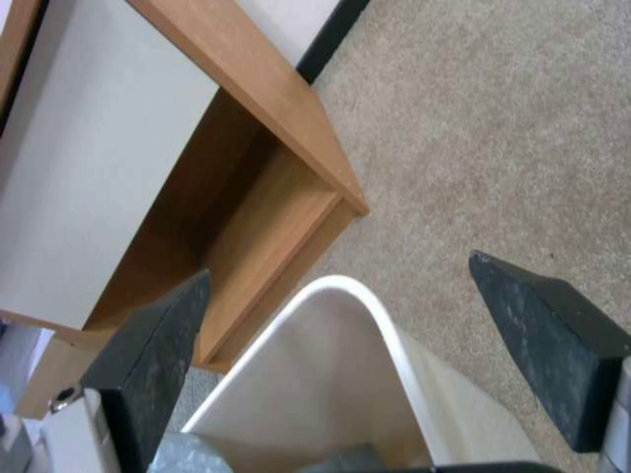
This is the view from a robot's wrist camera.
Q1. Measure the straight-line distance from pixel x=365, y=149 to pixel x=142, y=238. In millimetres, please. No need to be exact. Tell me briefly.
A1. Pixel x=365, y=149 and pixel x=142, y=238 are 489 mm apart.

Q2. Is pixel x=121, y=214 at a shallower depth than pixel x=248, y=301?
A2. yes

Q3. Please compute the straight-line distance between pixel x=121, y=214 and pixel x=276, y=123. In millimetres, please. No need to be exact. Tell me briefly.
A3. Between pixel x=121, y=214 and pixel x=276, y=123, the distance is 222 mm.

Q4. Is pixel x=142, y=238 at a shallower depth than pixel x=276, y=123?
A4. no

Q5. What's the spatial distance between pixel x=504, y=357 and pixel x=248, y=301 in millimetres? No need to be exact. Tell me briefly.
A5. Straight-line distance, pixel x=504, y=357 to pixel x=248, y=301: 421 mm.

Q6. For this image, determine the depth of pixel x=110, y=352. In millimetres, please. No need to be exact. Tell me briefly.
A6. Looking through the camera, pixel x=110, y=352 is about 81 mm away.

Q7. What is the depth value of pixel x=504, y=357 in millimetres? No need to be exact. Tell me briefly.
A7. Looking through the camera, pixel x=504, y=357 is about 357 mm away.

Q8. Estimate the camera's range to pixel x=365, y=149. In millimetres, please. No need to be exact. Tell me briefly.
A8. From the lens, pixel x=365, y=149 is about 605 mm away.

